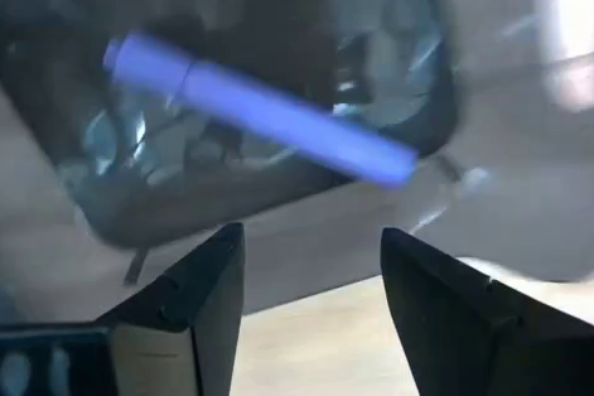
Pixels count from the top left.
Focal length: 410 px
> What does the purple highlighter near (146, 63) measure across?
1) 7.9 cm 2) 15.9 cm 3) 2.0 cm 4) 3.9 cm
3
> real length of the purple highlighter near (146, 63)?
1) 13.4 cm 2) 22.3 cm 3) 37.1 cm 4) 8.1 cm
1
